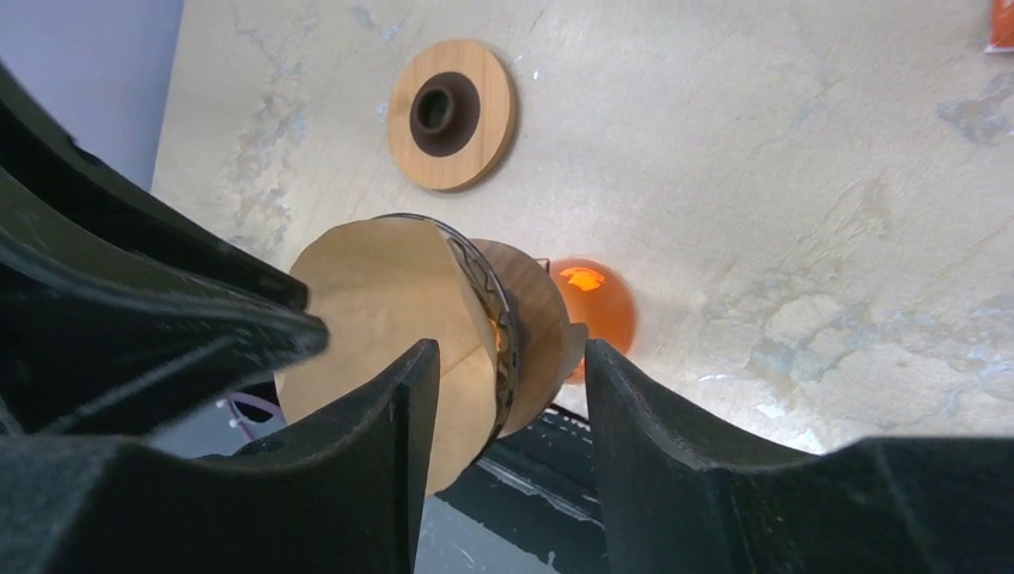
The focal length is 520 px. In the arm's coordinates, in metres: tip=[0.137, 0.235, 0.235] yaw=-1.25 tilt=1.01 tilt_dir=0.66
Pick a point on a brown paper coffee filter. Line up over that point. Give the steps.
Brown paper coffee filter: at (392, 298)
Spot straight below the gripper: (672, 327)
Error right in the picture: about -0.075 m
Error up in the picture: about 0.016 m
Picture right, in the arm's axes = (cos(yaw), sin(yaw)) = (cos(-1.25), sin(-1.25)) = (0.315, -0.949)
Picture up, in the arm's axes = (-sin(yaw), cos(yaw)) = (0.949, 0.315)
Move = error right * picture right + error up * picture up = -0.075 * (0.315, -0.949) + 0.016 * (0.949, 0.315) = (-0.008, 0.076) m
Goal = tip + move = (0.137, 0.235) + (-0.008, 0.076) = (0.129, 0.311) m
Length of the move = sqrt((-0.008)^2 + 0.076^2) = 0.076 m
Lined up already (within 0.02 m)? 0.076 >= 0.02, so no
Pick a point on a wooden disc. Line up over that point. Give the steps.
Wooden disc: at (456, 56)
Spot straight below the gripper: (672, 327)
Error right in the picture: about -0.161 m
Error up in the picture: about 0.214 m
Picture right, in the arm's axes = (cos(yaw), sin(yaw)) = (cos(-1.25), sin(-1.25)) = (0.315, -0.949)
Picture up, in the arm's axes = (-sin(yaw), cos(yaw)) = (0.949, 0.315)
Move = error right * picture right + error up * picture up = -0.161 * (0.315, -0.949) + 0.214 * (0.949, 0.315) = (0.152, 0.220) m
Goal = tip + move = (0.137, 0.235) + (0.152, 0.220) = (0.289, 0.455) m
Length of the move = sqrt(0.152^2 + 0.220^2) = 0.267 m
Lined up already (within 0.02 m)? 0.267 >= 0.02, so no
